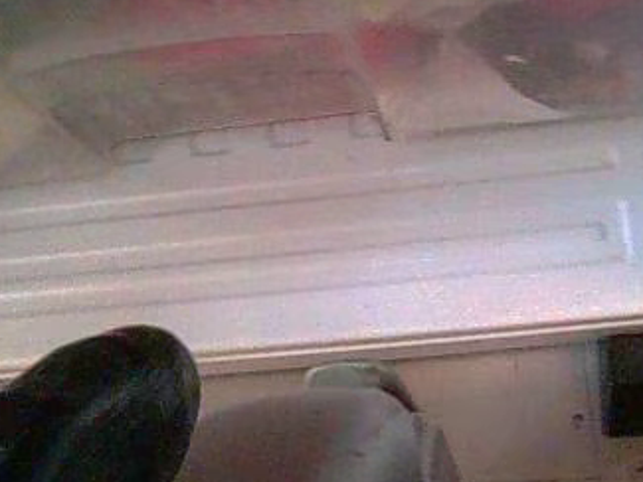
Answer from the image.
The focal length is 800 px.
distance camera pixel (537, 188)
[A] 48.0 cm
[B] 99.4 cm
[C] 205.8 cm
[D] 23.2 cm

[A]

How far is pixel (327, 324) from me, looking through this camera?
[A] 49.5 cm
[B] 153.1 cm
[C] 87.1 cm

[A]

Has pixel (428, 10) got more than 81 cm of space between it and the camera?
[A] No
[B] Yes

[A]

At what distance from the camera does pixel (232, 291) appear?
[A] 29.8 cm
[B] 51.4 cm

[B]

